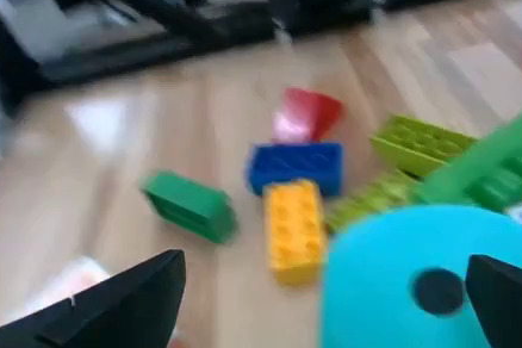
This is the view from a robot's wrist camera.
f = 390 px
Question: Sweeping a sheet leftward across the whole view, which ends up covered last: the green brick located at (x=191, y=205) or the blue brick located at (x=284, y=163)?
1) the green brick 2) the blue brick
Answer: 1

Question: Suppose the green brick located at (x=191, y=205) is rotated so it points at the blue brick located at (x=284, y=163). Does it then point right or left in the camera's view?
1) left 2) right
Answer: 2

